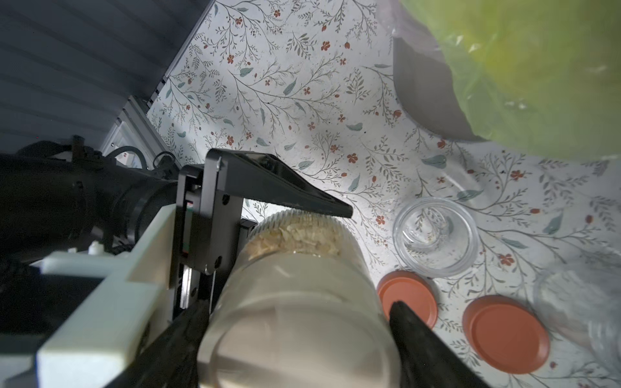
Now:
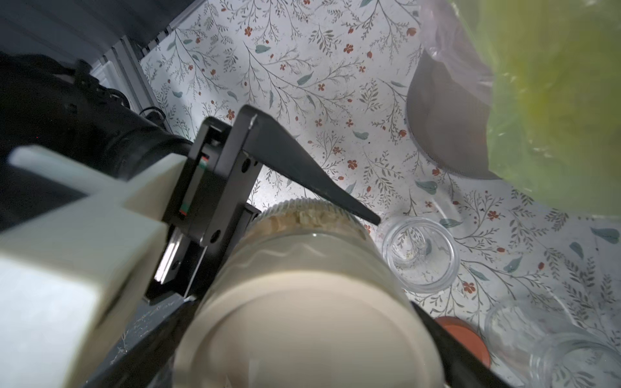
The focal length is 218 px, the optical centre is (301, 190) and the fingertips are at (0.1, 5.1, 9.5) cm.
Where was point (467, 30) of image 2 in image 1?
[402, 2]
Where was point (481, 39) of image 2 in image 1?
[416, 8]
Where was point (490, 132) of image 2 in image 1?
[459, 96]
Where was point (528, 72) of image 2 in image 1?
[470, 29]
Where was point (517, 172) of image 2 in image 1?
[502, 131]
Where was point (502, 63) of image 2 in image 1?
[442, 26]
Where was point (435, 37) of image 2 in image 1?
[391, 13]
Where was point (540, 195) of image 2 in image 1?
[534, 150]
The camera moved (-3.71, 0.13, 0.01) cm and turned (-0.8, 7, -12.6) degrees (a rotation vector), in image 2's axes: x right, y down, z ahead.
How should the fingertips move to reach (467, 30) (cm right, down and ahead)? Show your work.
Match in image 1: (402, 2)
Lens distortion: small
With the camera's turn undone = (402, 2) rotated by (0.8, -7, 12.6) degrees = (409, 30)
Parallax in x = 409 - 467 = -58 px
Pixels from centre = 409 - 301 = 108 px
Depth = (focal length * move right - pixels from centre * move ahead) / parallax = (218 * (-3.71) - 108 * 0.01) / (-58) = (-808.78 - 1.08) / (-58) = -809.86 / (-58) = 14.0 cm
Right of the camera ≈ 10.7 cm
Down from the camera ≈ -9.6 cm
From the fingertips = (right, down, depth) - fingertips = (10.7, -9.6, 14.0) - (0.1, 5.1, 9.5) = (10.6, -14.7, 4.5) cm
Between the fingers? no
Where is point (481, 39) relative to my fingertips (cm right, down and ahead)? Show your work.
Match in image 1: (416, 8)
Lens distortion: small
With the camera's turn undone = (416, 8) rotated by (0.8, -7, 12.6) degrees = (419, 40)
Parallax in x = 419 - 481 = -62 px
Pixels from centre = 419 - 301 = 118 px
Depth = (focal length * move right - pixels from centre * move ahead) / parallax = (218 * (-3.71) - 118 * 0.01) / (-62) = (-808.78 - 1.18) / (-62) = -809.96 / (-62) = 13.1 cm
Right of the camera ≈ 10.9 cm
Down from the camera ≈ -8.5 cm
From the fingertips = (right, down, depth) - fingertips = (10.9, -8.5, 13.1) - (0.1, 5.1, 9.5) = (10.8, -13.6, 3.6) cm
Between the fingers? no
